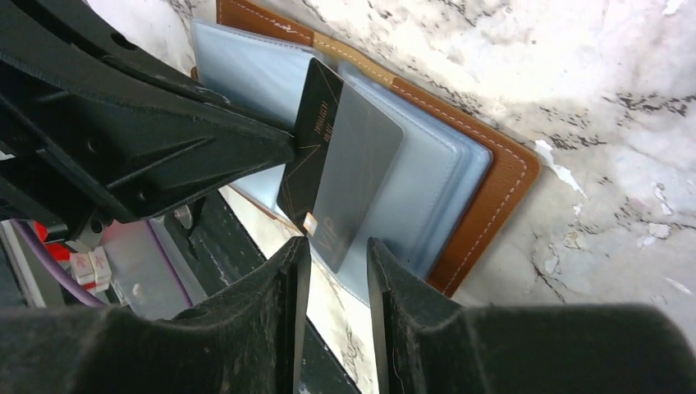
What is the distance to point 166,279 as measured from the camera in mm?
426

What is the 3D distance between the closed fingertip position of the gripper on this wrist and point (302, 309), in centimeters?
3.5

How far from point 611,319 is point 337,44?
0.445ft

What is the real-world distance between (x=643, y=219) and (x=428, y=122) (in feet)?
0.218

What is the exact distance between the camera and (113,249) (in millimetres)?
582

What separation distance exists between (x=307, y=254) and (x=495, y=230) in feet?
0.223

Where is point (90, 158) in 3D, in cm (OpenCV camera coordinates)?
(-10.3, -1.6, 14.0)

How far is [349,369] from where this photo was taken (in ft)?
0.719

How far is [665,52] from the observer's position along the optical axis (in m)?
0.082

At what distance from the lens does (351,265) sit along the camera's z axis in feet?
0.539

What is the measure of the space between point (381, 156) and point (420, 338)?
9.5 cm

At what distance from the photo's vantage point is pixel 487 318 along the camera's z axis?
32 millimetres

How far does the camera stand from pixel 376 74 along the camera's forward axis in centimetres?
13.4

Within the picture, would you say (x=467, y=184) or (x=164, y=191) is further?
(x=164, y=191)

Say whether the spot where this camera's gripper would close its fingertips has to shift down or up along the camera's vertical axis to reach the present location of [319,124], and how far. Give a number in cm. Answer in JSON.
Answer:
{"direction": "up", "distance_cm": 5.0}

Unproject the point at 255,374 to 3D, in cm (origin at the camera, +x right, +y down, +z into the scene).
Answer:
(-1.8, 3.3, 6.6)

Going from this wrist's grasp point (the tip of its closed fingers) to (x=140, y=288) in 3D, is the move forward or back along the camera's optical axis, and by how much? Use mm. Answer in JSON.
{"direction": "forward", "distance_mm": 383}

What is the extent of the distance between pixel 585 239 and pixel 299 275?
8.8 centimetres

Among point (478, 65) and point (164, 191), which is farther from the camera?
point (164, 191)

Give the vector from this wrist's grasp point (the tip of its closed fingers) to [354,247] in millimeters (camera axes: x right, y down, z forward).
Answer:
(7, 3, 10)

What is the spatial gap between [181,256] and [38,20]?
0.274 metres

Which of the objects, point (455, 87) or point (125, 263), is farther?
point (125, 263)

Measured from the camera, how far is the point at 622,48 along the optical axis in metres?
0.087

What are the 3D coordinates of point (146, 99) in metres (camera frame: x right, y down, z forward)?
(-0.076, -0.037, 0.132)

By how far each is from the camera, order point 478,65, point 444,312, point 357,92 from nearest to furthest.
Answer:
point 444,312 < point 478,65 < point 357,92

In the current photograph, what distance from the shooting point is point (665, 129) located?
8.6 centimetres

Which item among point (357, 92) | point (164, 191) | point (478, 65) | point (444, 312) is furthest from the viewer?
point (164, 191)
